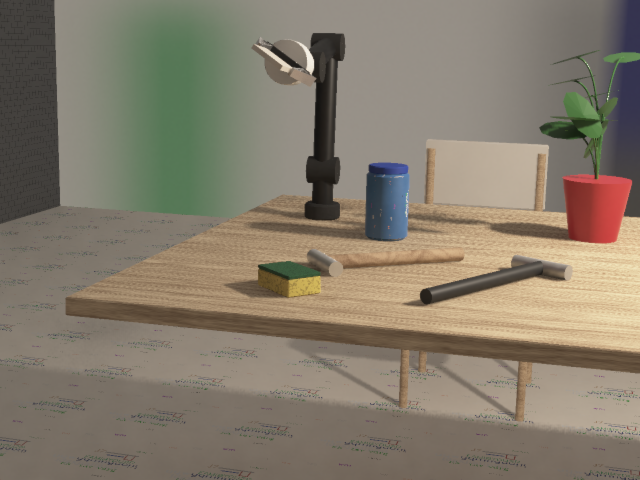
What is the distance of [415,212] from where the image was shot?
7.836 ft

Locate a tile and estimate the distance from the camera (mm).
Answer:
[272,58], 1761 mm

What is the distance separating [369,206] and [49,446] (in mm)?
1443

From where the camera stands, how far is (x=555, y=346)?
53.90 inches

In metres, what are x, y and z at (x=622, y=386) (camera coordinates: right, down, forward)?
(1.075, 0.521, 3.581)

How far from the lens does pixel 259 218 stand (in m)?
2.26

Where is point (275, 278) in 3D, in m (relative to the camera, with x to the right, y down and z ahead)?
(-0.071, 0.061, 1.604)

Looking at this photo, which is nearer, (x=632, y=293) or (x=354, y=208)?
(x=632, y=293)

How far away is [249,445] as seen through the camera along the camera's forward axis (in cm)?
299.2

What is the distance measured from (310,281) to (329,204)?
680mm

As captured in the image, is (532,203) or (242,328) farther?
(532,203)

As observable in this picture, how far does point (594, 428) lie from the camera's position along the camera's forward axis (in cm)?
318.4

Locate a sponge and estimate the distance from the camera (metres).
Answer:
(289, 279), 1.574 metres

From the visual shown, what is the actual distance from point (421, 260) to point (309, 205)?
48.9cm

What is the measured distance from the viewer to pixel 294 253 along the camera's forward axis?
6.254 feet

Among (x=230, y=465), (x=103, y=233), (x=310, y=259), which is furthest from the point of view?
(x=103, y=233)

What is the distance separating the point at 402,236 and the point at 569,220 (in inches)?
14.05

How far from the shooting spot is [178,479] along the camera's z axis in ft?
9.03

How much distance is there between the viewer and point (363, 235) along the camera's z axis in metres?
2.10
